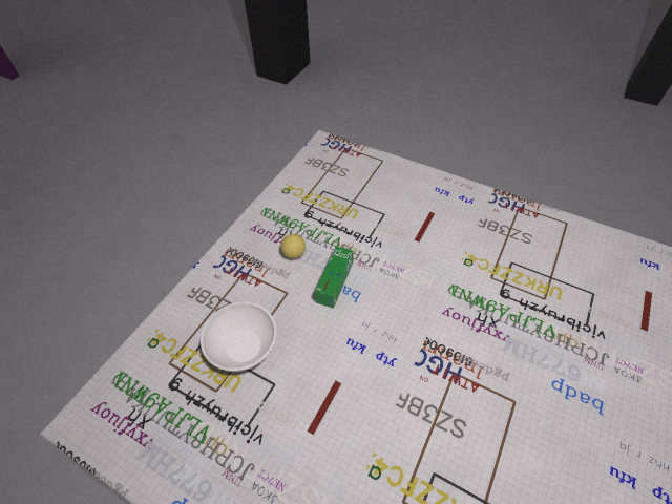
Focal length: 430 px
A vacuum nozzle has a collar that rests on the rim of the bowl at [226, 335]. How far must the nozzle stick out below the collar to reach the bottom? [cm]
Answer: 3.5cm
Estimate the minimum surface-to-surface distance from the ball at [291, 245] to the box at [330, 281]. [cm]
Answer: 4.8cm
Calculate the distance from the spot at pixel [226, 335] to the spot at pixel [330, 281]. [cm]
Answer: 16.6cm
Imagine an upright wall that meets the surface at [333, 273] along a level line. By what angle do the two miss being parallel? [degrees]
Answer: 90 deg
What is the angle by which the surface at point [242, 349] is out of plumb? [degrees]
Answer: 90 deg
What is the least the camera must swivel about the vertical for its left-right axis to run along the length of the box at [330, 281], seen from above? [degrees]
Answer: 70 deg
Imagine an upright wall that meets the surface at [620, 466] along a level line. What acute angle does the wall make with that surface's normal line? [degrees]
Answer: 0 deg
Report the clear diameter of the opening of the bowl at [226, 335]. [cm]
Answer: 9.4cm
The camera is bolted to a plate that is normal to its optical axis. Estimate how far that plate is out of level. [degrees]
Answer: 38 deg
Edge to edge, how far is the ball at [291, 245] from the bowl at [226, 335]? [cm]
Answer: 10.6cm
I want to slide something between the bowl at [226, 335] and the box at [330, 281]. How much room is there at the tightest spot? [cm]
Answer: 7.1cm
